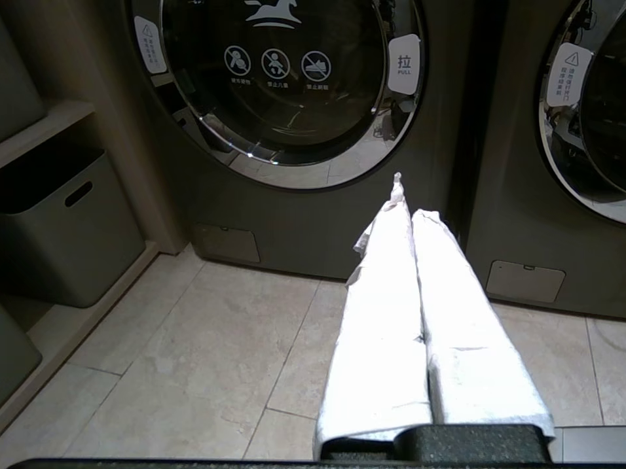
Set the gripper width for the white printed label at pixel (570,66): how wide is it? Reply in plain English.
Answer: The white printed label at pixel (570,66) has a width of 5.7 centimeters.
